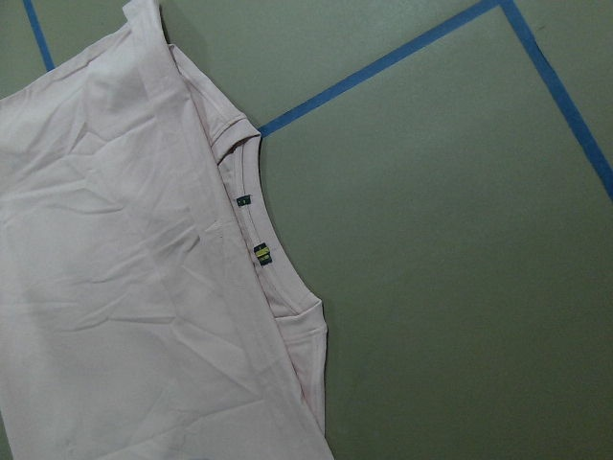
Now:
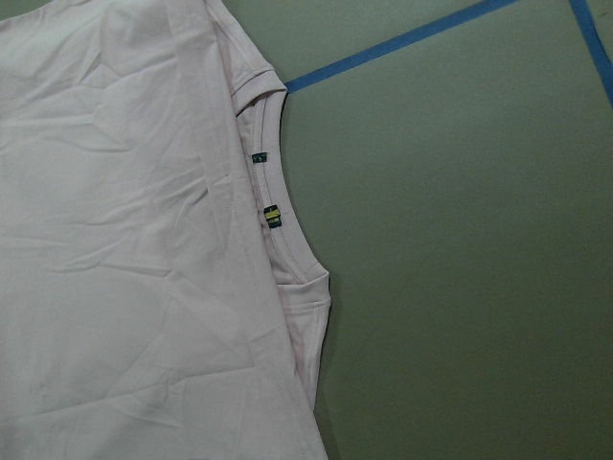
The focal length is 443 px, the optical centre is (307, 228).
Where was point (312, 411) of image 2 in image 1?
[323, 435]
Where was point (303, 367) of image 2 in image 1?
[309, 393]
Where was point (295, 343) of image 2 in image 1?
[299, 372]
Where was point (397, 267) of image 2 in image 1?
[384, 288]
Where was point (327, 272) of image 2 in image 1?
[319, 300]
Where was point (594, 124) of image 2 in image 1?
[547, 130]
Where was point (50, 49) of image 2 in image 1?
[39, 123]
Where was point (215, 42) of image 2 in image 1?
[189, 99]
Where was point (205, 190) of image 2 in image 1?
[197, 237]
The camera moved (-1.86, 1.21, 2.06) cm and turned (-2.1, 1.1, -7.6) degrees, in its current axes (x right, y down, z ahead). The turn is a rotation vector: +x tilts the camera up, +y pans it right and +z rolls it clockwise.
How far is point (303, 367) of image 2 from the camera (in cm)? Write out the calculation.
In image 1: (309, 393)
Lens distortion: small
Corrected for the turn = (309, 393) rotated by (2.1, -1.1, 7.6) degrees = (280, 373)
Shift in x = 280 - 303 = -23 px
Pixels from centre = 280 - 307 = -27 px
Depth = (focal length · move right - pixels from centre · move ahead) / shift = (443 · (-1.86) - (-27) · 2.06) / (-23) = (-823.98 - (-55.62)) / (-23) = -768.36 / (-23) = 33.4 cm
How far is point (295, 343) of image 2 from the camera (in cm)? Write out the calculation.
In image 1: (299, 372)
Lens distortion: small
Corrected for the turn = (299, 372) rotated by (2.1, -1.1, 7.6) degrees = (273, 352)
Shift in x = 273 - 295 = -22 px
Pixels from centre = 273 - 307 = -34 px
Depth = (focal length · move right - pixels from centre · move ahead) / shift = (443 · (-1.86) - (-34) · 2.06) / (-22) = (-823.98 - (-70.04)) / (-22) = -753.94 / (-22) = 34.3 cm
